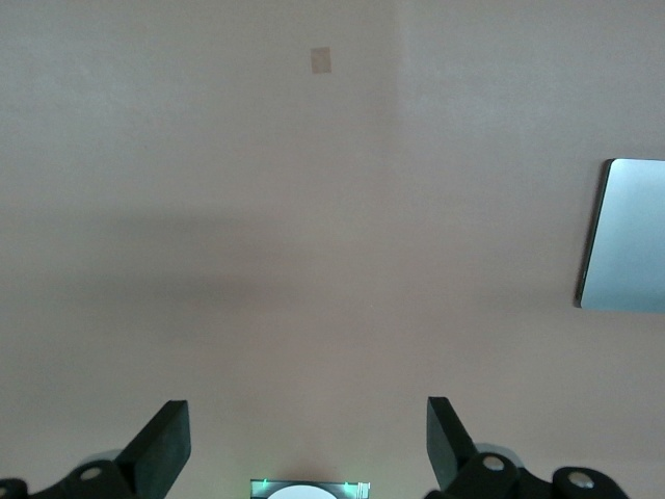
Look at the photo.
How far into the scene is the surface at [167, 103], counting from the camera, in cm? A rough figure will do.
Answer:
Approximately 51 cm.
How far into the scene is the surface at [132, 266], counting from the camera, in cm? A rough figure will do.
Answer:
Approximately 56 cm.
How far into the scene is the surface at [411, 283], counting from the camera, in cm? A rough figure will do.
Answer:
Approximately 57 cm.
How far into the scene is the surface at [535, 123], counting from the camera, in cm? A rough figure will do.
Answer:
Approximately 51 cm.
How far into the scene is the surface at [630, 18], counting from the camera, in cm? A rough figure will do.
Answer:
Approximately 48 cm.
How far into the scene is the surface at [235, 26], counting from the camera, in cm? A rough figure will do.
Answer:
Approximately 49 cm.
